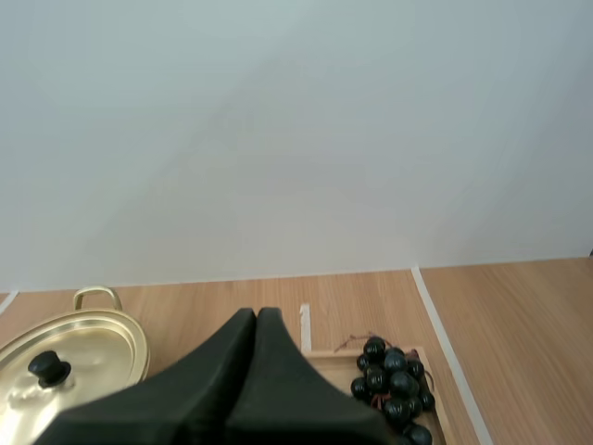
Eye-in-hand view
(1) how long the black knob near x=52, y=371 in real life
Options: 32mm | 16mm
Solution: 32mm
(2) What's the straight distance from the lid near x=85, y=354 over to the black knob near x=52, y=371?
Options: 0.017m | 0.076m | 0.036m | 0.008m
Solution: 0.036m
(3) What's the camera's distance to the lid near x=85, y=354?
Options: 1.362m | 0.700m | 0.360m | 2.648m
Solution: 0.360m
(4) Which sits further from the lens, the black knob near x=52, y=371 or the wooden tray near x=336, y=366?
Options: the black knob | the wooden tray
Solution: the wooden tray
